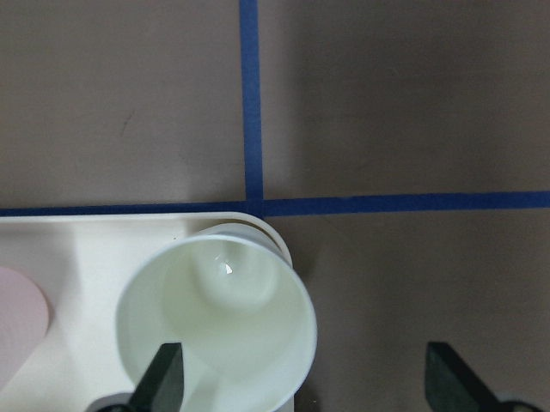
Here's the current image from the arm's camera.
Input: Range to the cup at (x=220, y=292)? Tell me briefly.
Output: About 0.235 metres from the camera.
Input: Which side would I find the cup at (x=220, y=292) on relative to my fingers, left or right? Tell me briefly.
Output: Easy: left.
